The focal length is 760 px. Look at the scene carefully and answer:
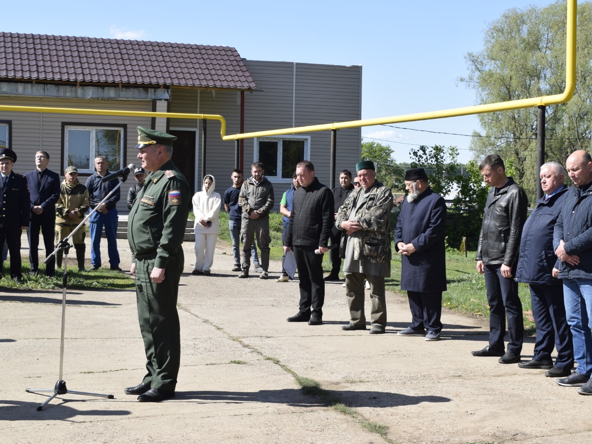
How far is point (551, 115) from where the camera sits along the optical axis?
150 feet

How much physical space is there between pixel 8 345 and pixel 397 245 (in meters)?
4.13

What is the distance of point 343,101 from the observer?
25659 mm

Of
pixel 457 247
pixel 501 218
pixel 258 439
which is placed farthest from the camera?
pixel 457 247

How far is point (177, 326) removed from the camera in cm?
582

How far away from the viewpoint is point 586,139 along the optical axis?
1780 inches

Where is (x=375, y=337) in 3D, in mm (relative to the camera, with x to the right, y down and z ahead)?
(865, 1257, 8308)

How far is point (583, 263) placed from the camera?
601 cm

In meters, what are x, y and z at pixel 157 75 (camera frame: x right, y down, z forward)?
(-4.07, -4.31, 22.45)

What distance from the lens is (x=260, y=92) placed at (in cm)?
2483

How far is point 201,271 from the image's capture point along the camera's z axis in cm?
1319

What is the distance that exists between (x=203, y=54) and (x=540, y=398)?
20.4 metres

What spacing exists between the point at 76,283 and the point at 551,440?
8.33 metres

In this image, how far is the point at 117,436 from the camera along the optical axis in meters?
4.79

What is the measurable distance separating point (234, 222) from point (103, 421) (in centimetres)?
855

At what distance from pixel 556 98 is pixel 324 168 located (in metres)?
17.6

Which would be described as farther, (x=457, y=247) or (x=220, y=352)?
(x=457, y=247)

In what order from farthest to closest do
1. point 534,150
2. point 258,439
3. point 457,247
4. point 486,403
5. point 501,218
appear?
point 534,150, point 457,247, point 501,218, point 486,403, point 258,439

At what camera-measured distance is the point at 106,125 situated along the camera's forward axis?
72.9ft

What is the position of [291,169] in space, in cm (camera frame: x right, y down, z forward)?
(-13, -171, 2500)

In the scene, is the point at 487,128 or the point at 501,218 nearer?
the point at 501,218

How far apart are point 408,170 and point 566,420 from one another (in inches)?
149

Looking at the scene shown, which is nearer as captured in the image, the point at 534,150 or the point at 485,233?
the point at 485,233
